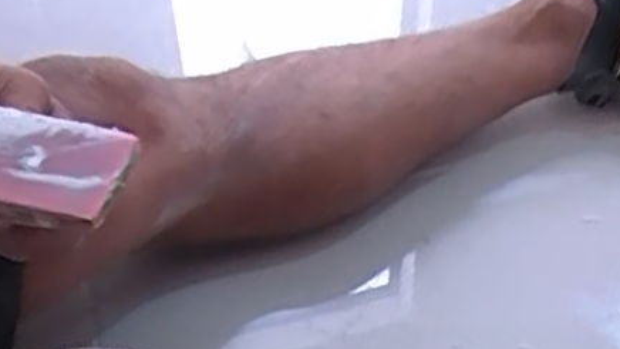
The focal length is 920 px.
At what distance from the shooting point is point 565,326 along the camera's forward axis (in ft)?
2.04

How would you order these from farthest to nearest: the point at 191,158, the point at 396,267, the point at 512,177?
the point at 512,177, the point at 396,267, the point at 191,158

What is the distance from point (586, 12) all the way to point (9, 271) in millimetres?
485

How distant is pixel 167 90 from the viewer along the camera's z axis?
624 millimetres

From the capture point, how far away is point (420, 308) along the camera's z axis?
64.3 cm

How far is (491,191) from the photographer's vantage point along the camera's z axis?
72.8cm

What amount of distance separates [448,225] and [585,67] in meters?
0.18

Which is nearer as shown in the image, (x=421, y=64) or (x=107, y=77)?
(x=107, y=77)

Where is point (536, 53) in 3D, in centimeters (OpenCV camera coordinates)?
(17.5, -9.3, 71.7)

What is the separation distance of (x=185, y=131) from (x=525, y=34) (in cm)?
29.4

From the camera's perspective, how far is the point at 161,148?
0.59 meters

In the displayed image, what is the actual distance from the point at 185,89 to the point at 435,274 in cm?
22.2

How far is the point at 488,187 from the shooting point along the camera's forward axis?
0.73m

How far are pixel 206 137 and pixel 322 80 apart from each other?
0.335ft

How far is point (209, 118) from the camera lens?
616 mm

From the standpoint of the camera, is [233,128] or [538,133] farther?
[538,133]

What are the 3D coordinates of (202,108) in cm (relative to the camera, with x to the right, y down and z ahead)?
(-7.3, -4.4, 62.1)

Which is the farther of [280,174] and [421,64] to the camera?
[421,64]

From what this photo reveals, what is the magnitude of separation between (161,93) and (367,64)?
0.16 meters

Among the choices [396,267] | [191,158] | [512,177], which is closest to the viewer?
[191,158]

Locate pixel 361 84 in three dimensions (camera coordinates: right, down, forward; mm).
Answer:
(37, -64, 654)

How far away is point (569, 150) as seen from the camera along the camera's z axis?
74.9cm

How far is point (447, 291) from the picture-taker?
652 millimetres
